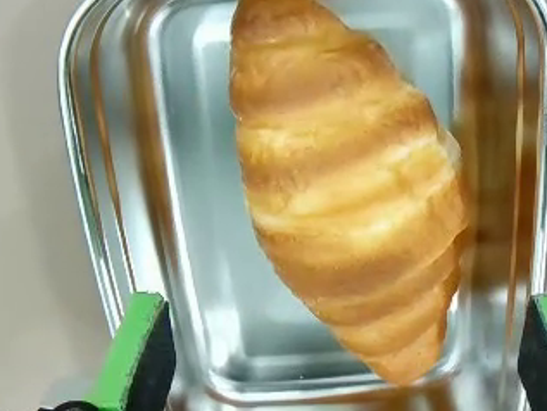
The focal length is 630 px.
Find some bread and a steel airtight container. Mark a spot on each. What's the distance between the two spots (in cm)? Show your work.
Bread: pixel (347, 178), depth ≈ 16.7 cm
Steel airtight container: pixel (80, 73), depth ≈ 15.1 cm
Offset across the image ≈ 7.4 cm
Depth offset = 16.7 - 15.1 = 1.6 cm
Straight-line distance = sqrt(offset across the image^2 + depth offset^2) = sqrt(7.4^2 + 1.6^2) = 7.6 cm
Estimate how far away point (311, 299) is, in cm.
17.9
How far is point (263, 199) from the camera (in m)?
0.171
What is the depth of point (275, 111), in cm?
16.5
